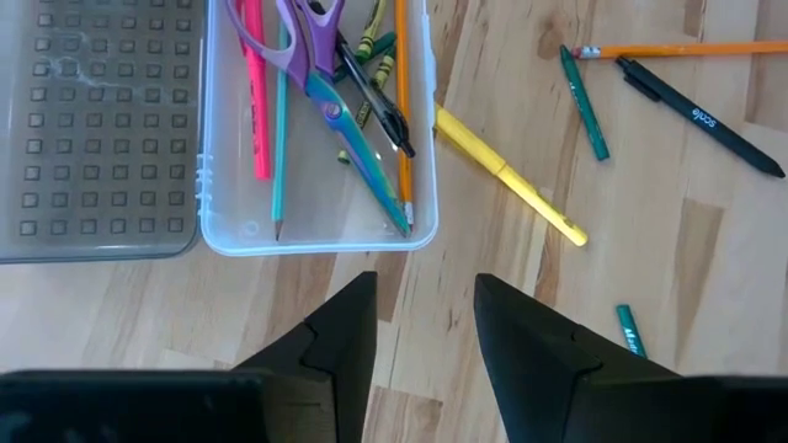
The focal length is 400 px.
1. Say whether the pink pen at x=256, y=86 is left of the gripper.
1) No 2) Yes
2
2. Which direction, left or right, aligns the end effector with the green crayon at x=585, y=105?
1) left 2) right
2
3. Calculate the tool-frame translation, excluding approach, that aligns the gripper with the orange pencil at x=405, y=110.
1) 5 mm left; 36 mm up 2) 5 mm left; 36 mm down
1
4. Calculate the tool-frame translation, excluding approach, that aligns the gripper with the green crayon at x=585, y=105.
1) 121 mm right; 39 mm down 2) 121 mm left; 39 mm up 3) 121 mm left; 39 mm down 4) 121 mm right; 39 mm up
4
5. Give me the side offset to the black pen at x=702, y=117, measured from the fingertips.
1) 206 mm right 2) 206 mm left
1
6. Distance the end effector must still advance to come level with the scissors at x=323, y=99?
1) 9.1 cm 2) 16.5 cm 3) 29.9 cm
2
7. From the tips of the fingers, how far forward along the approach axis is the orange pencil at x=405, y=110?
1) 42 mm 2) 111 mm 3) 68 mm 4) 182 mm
4
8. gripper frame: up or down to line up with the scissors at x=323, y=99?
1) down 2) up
2
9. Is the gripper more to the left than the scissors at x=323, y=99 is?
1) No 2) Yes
1
